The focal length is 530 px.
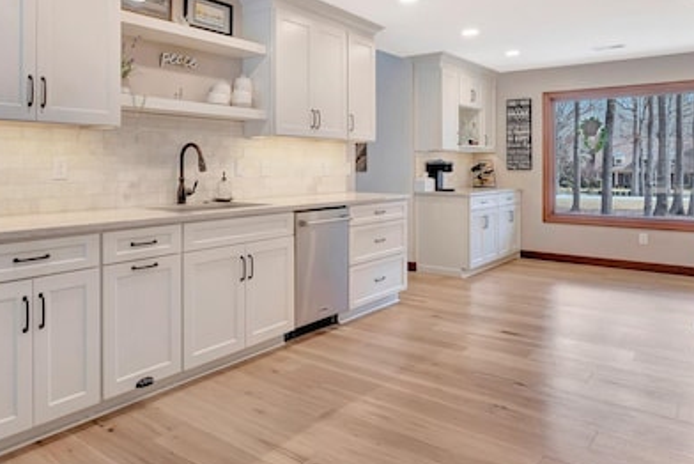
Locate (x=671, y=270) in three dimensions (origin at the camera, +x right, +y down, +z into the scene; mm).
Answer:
(3532, 385, 6385)

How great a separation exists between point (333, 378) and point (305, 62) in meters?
2.26

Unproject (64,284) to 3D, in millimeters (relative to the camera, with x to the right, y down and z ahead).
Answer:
(-1220, 225, 2198)

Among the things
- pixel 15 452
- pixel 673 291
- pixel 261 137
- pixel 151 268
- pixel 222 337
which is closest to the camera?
pixel 15 452

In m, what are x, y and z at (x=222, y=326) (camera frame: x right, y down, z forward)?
(-0.72, 0.53, 3.03)

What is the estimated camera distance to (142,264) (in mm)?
2527

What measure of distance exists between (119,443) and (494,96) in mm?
6345

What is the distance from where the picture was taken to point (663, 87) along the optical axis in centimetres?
635

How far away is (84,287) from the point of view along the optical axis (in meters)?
2.28

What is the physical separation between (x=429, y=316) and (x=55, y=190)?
2.90m

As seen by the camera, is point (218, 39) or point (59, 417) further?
point (218, 39)

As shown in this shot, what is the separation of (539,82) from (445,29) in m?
2.57

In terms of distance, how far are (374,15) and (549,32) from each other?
70.9 inches

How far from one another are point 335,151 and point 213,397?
2684 mm

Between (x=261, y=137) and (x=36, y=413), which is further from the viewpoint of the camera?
(x=261, y=137)

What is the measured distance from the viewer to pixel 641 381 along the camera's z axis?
10.5 feet

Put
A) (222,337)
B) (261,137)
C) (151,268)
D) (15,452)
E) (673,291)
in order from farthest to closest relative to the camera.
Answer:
(673,291) → (261,137) → (222,337) → (151,268) → (15,452)

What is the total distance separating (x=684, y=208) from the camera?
651 cm

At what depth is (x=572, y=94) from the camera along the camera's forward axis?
22.2ft

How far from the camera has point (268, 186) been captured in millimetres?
4096

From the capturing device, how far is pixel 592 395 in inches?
117

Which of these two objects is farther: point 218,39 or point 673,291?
point 673,291

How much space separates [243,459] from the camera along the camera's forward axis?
2195mm
